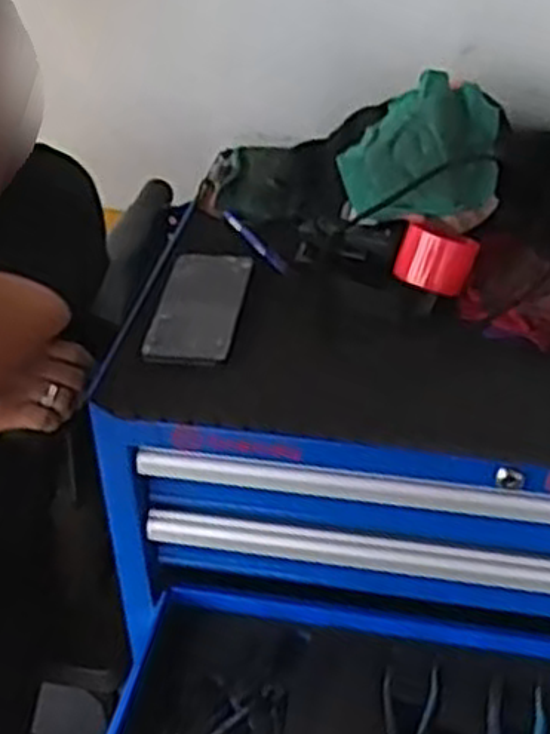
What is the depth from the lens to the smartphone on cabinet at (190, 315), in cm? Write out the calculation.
Edges: (212, 254), (181, 364)
Physical size across the view: about 10.4 cm
Apparent size = sqrt((212 - 181)^2 + (364 - 254)^2) = 114 px
Focal length: about 1010 px
Depth = focal length * physical size / apparent size = 1010 * 10.4 / 114 = 92.1 cm
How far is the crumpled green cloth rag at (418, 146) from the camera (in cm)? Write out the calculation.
Edges: (336, 167), (498, 167)
Physical size across the view: about 15.7 cm
Apparent size = 498 - 336 = 162 px
Depth = focal length * physical size / apparent size = 1010 * 15.7 / 162 = 97.9 cm
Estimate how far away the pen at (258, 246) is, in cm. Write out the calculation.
Edges: (222, 213), (286, 272)
Physical size across the view: about 8.7 cm
Apparent size = sqrt((286 - 222)^2 + (272 - 213)^2) = 87 px
Depth = focal length * physical size / apparent size = 1010 * 8.7 / 87 = 101.0 cm
